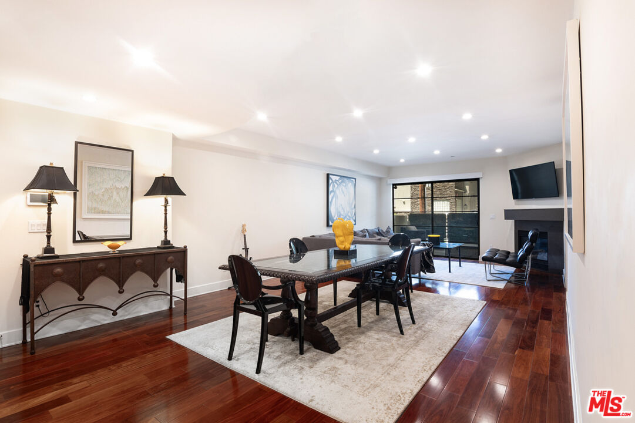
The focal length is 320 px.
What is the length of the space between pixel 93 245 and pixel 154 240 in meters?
0.70

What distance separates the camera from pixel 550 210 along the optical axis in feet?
20.5

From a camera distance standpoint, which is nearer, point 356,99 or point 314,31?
point 314,31

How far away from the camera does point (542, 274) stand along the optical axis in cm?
621

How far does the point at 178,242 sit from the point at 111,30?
3238 mm

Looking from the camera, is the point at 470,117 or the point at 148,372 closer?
the point at 148,372

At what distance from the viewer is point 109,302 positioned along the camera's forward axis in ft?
12.5

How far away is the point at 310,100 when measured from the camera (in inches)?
151

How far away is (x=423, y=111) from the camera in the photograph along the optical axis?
4309mm

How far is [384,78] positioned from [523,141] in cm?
450

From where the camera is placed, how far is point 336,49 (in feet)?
8.58

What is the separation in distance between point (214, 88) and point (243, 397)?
2.79 meters

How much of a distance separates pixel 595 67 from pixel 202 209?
498 centimetres

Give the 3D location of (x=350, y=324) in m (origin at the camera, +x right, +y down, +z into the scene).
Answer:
(0.37, 1.28, 3.56)

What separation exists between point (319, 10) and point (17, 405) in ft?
11.0

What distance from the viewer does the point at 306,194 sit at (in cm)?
706

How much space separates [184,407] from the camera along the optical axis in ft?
6.81

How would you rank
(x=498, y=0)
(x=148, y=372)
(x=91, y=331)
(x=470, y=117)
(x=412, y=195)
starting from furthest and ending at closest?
(x=412, y=195) → (x=470, y=117) → (x=91, y=331) → (x=148, y=372) → (x=498, y=0)

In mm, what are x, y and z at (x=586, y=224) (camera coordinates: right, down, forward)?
(1227, 58, 1438)

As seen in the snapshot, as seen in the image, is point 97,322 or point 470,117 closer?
point 97,322

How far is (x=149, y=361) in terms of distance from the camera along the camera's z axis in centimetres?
272

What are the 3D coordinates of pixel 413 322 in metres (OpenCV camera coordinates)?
(1.08, 1.24, 3.53)

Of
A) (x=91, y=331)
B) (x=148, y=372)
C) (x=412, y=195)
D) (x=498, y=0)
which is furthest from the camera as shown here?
(x=412, y=195)
